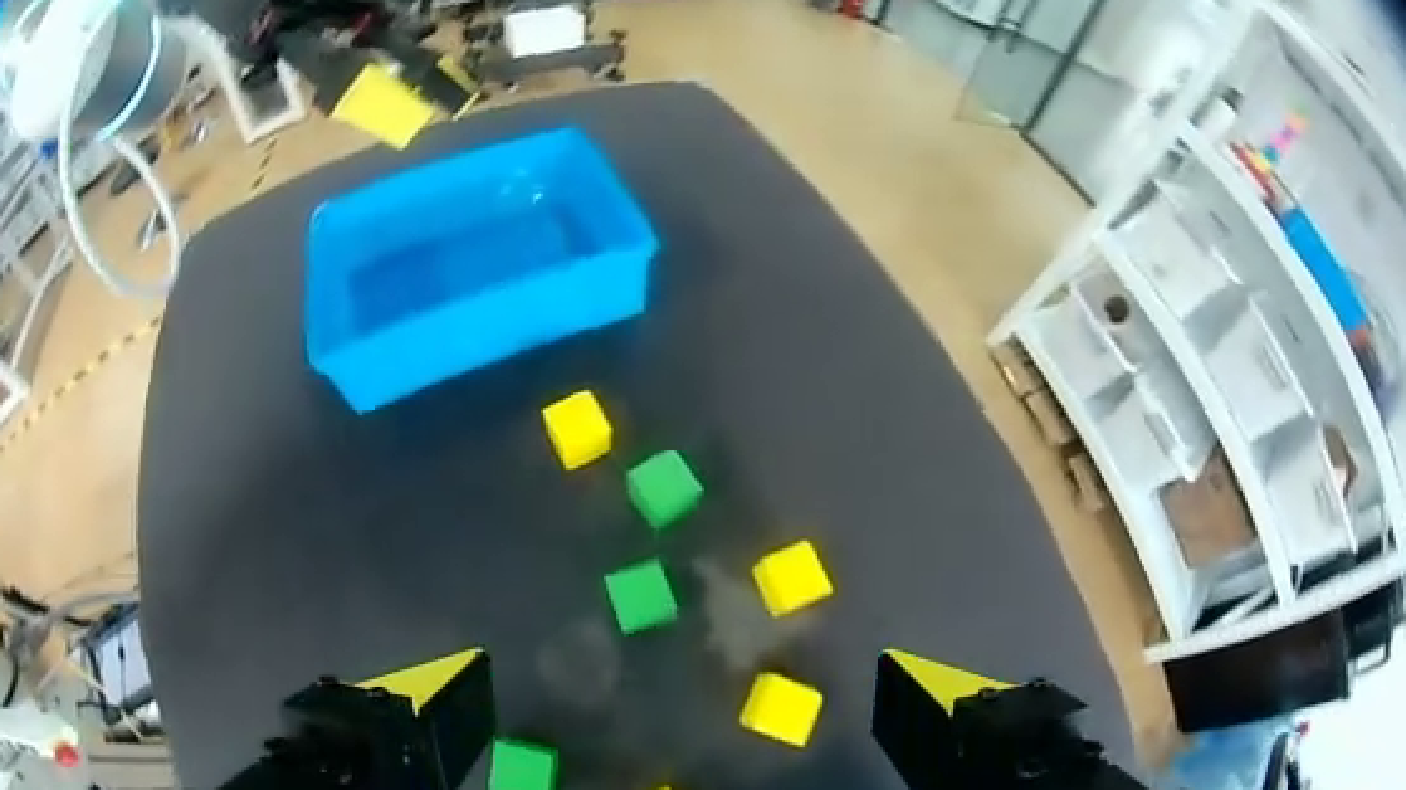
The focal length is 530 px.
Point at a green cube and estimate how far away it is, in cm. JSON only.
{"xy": [642, 597], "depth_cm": 26.3}
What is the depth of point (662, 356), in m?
0.355
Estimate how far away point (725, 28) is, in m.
2.117
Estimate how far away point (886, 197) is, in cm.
163.1
